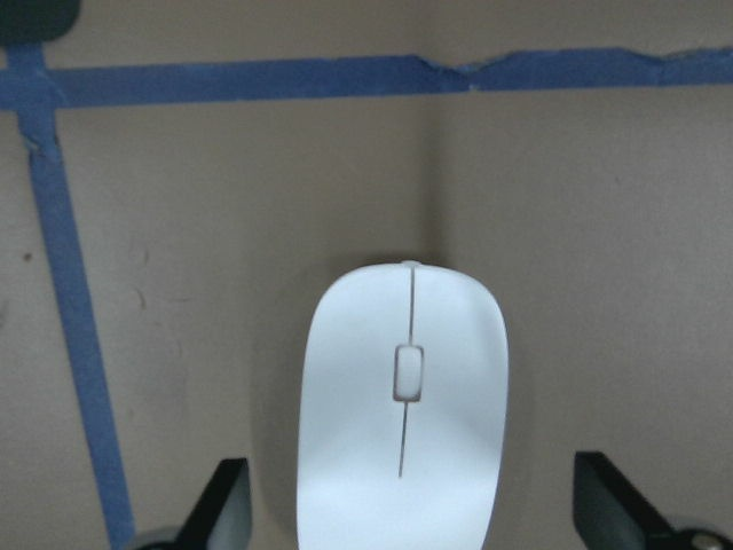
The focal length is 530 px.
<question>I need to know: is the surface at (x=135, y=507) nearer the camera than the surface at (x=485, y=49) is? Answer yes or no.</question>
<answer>No</answer>
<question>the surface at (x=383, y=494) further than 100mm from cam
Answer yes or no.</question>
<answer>Yes</answer>
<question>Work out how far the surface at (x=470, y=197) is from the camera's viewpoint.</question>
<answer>Close to 150mm.</answer>
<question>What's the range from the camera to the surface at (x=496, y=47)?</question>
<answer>Close to 139mm.</answer>
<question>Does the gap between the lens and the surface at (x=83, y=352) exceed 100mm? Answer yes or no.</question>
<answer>Yes</answer>
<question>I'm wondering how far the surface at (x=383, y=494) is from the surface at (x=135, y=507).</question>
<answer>I get 90mm.</answer>
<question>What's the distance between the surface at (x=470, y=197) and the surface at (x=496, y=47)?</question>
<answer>roughly 40mm</answer>
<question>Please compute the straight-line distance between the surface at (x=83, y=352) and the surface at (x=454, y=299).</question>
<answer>roughly 113mm</answer>
